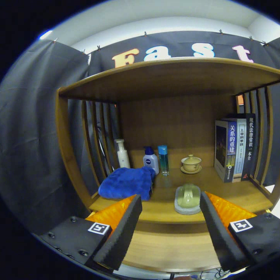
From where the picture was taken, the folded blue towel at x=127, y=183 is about 37.9 centimeters away.
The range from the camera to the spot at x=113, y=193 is 34.2 centimeters.
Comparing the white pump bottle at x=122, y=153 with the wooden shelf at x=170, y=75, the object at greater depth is the white pump bottle.
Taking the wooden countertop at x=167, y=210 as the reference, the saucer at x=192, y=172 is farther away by 19.2 centimeters.
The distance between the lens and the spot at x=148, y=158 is 52.9 centimeters.
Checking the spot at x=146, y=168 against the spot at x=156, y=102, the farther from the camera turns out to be the spot at x=156, y=102.
